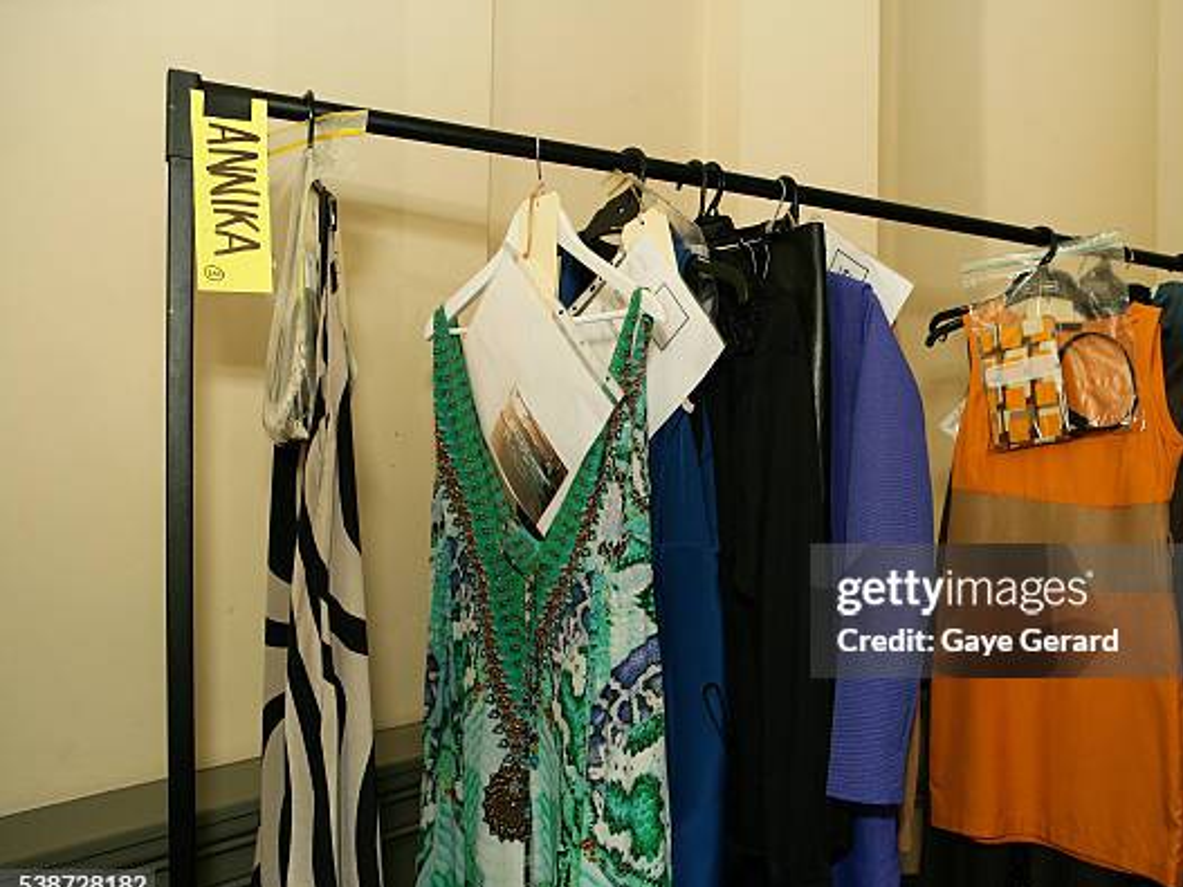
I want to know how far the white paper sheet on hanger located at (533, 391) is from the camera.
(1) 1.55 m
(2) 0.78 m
(1)
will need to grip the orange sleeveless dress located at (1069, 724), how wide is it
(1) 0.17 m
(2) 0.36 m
(2)
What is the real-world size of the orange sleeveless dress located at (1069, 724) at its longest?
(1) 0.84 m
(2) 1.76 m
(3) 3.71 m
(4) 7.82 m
(1)
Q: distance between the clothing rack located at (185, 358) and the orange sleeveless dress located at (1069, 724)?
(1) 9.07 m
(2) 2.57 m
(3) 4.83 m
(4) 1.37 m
(4)
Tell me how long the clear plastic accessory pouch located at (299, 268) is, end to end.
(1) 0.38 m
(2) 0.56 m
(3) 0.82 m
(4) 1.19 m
(1)
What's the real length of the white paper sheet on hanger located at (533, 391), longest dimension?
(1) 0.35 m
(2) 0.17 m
(1)
